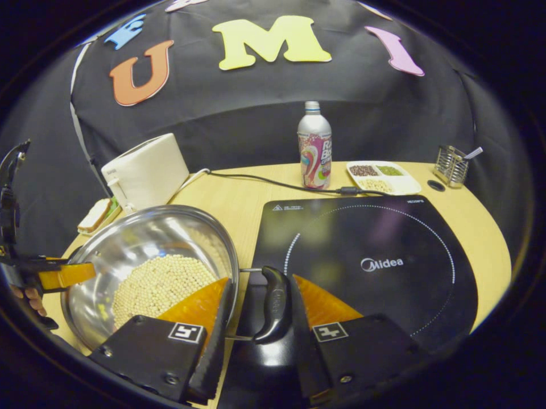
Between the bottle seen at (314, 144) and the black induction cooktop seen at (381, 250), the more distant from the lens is the bottle.
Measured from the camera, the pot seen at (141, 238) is 22.6 cm away.
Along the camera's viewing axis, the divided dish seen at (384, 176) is 37.1 cm out.
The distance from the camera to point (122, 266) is 19.7 cm.
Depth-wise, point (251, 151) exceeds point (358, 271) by 44.9 cm.
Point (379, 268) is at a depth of 15.3 cm.
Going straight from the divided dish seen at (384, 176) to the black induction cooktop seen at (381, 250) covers 28.0 cm.
